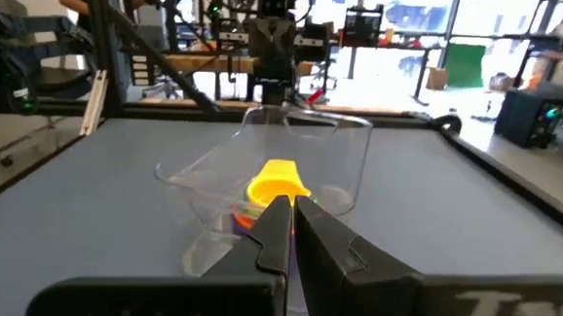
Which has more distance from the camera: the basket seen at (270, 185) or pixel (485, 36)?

pixel (485, 36)

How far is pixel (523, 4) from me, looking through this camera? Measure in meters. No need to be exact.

4.01

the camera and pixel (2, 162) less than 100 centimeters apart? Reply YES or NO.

NO

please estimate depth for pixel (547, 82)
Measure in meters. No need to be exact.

3.49

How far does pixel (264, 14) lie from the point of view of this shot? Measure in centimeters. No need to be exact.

51

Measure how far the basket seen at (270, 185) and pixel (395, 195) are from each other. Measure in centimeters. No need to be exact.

23

